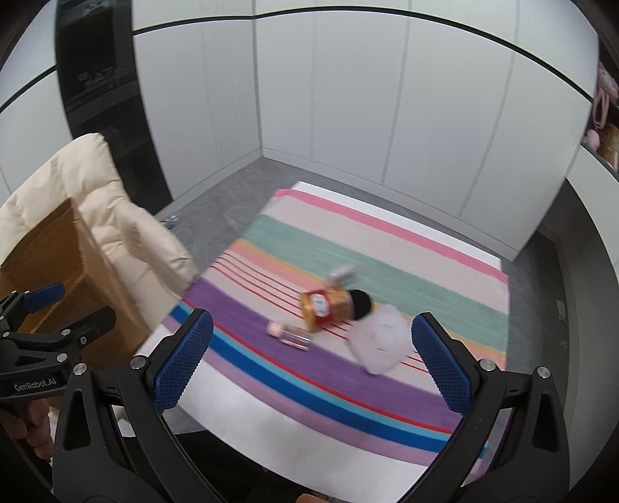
Q: Find the distance between the surface at [401, 147] and the camera. Roughly is fine. Reply in plain English.
A: Approximately 1060 millimetres.
Q: How far off is the surface at [353, 338] from whoever took this picture? Roughly is fine. Reply in plain English.
A: Looks like 298 millimetres.
Q: What's the depth of the surface at [447, 310] in this frame? Roughly is fine. Reply in plain English.
A: I'd estimate 354 millimetres.
Q: Of the surface at [298, 100] and the surface at [503, 243], which one is farther from the camera? Reply in plain English.
A: I think the surface at [298, 100].
